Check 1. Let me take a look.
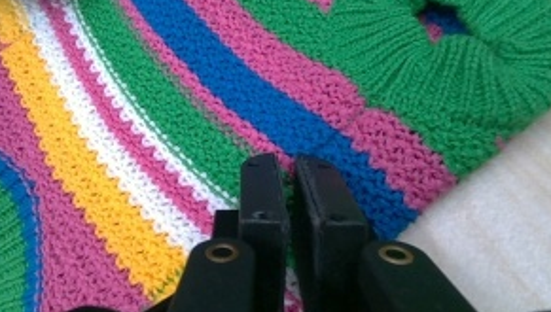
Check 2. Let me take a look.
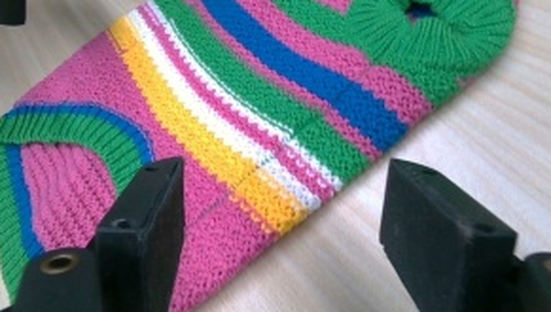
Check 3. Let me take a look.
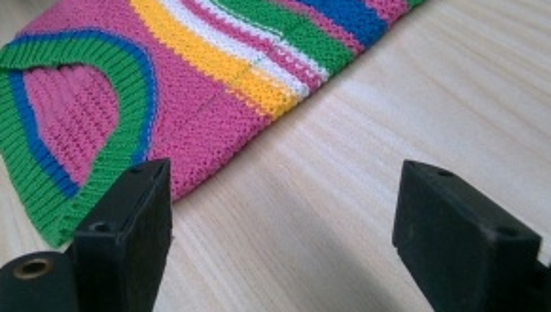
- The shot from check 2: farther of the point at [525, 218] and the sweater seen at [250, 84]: sweater seen at [250, 84]
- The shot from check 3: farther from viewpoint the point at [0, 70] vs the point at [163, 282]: point at [0, 70]
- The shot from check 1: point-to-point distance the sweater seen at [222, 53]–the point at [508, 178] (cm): 8.2
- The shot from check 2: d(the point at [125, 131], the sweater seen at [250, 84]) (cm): 6.4
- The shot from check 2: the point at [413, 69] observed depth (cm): 16.5
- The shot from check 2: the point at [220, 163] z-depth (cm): 17.0
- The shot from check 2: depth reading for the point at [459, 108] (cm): 16.7
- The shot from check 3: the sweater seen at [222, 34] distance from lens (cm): 19.3
